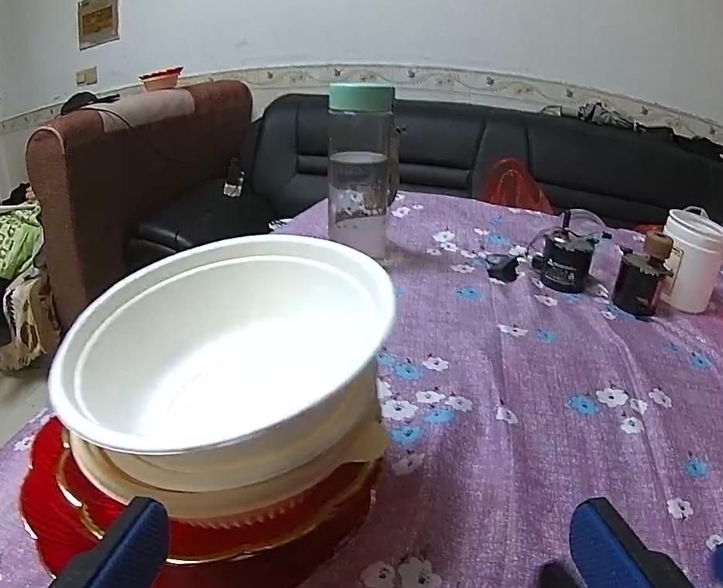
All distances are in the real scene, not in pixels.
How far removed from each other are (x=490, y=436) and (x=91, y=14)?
2.690 meters

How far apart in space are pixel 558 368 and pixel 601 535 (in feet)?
1.045

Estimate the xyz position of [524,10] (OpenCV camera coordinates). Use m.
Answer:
(0.580, -1.068, 1.462)

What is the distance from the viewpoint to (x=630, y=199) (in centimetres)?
138.9

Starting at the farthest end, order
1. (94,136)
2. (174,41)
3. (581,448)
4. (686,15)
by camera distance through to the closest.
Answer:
1. (174,41)
2. (686,15)
3. (94,136)
4. (581,448)

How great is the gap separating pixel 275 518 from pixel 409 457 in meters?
0.140

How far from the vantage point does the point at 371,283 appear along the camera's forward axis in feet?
0.669

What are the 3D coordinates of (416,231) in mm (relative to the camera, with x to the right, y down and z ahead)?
(75, -88, 655)

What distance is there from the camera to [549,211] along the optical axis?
1.111 m

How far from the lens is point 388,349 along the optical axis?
40.1cm

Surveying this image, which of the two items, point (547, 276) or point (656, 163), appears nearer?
point (547, 276)

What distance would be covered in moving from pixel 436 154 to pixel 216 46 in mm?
1129

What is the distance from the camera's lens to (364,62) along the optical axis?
5.657ft

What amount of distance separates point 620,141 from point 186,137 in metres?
1.474

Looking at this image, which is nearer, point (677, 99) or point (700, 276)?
point (700, 276)

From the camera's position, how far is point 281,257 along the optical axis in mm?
250

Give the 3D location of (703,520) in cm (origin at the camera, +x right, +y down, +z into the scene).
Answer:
(23.0, 14.2, 23.0)

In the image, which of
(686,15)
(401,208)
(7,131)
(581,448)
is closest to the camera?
(581,448)

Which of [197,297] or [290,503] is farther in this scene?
[197,297]

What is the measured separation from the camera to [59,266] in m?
1.236

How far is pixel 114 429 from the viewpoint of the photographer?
0.571 ft

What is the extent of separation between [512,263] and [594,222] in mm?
119

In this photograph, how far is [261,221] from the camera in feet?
5.182
